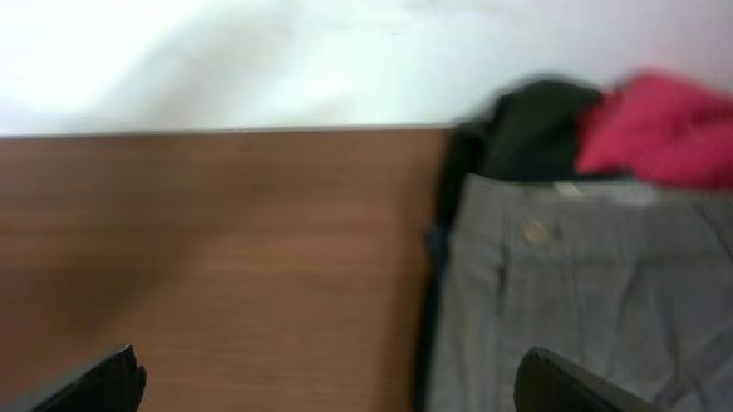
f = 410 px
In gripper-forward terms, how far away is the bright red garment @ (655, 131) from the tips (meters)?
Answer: It's 0.244m.
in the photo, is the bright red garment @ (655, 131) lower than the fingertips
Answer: No.
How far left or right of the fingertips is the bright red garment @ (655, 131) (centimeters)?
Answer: I'd say 25.4cm right.
